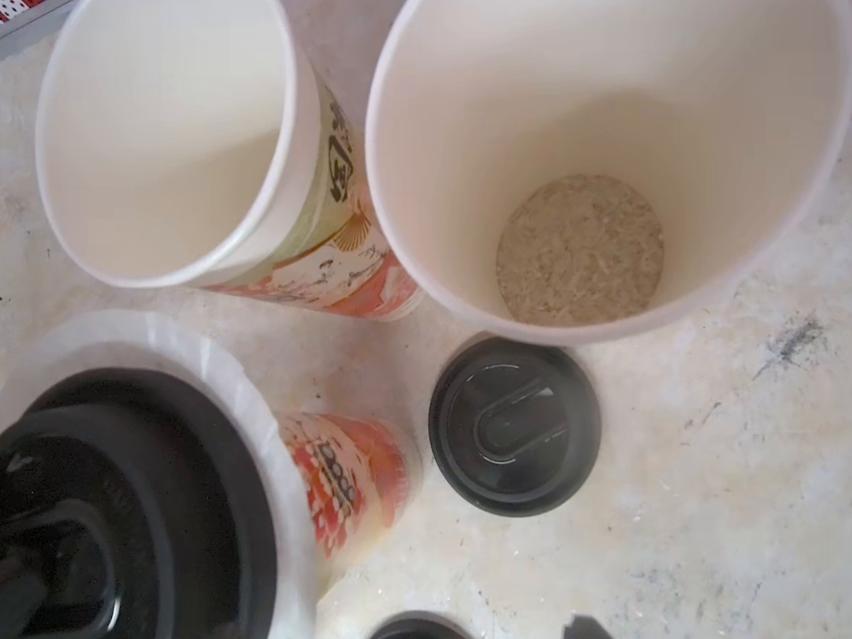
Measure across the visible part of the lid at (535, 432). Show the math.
Real span ≈ 8.5 cm
Edge pixels: (429, 414), (598, 443)
Span in pixels = sqrt((598 - 429)^2 + (443 - 414)^2) = 171 px
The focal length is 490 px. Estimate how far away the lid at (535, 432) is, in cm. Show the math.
Depth = focal length * real span / span in pixels = 490 * 8.5 / 171 = 24.4 cm
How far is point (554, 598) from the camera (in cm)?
25.7
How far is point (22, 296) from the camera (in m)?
0.398
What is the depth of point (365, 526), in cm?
19.0
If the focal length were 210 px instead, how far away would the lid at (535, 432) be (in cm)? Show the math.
Depth = focal length * real span / span in pixels = 210 * 8.5 / 171 = 10.4 cm
